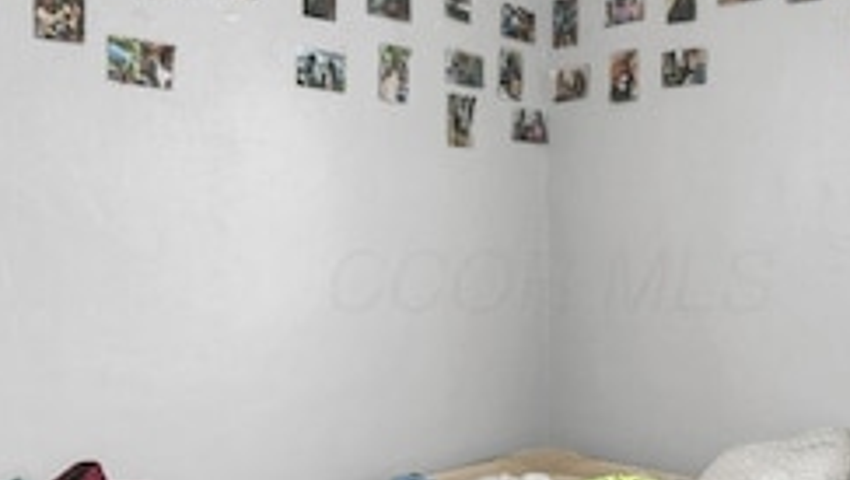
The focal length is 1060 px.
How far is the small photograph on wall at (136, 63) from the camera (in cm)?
257.2
